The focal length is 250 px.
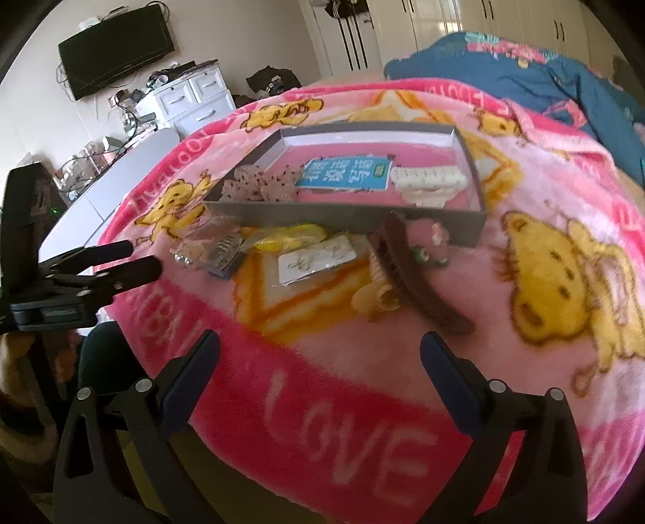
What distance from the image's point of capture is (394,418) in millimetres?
123

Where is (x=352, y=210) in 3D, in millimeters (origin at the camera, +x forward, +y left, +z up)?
(209, -28, 47)

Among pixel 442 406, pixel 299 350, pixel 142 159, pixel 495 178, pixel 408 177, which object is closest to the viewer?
pixel 442 406

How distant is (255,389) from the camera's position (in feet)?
0.52

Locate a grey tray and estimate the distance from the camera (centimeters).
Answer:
[467,231], 18.5 centimeters

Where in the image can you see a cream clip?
(373,298)

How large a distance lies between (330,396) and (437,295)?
0.333 feet

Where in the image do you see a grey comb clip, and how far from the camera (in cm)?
[225, 250], 22.9 cm

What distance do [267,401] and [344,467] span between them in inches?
2.79

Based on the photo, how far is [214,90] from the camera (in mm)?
1212

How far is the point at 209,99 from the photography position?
120.3 cm

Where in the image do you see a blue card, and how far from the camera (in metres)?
[345,172], 0.306 metres

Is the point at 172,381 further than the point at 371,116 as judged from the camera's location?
No

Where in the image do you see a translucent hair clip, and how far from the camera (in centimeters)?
(261, 188), 27.3 centimeters

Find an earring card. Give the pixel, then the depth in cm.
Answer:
[318,262], 19.9 cm

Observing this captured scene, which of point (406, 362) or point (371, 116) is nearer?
point (406, 362)

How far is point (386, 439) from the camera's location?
117 millimetres

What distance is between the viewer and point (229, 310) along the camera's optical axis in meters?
0.20

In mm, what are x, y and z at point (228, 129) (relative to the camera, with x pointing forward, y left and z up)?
(561, 247, 365)

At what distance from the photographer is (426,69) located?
464mm

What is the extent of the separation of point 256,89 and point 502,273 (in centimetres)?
241.0

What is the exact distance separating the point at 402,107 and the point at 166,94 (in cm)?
131.2

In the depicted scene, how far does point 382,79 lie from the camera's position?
2.869 ft
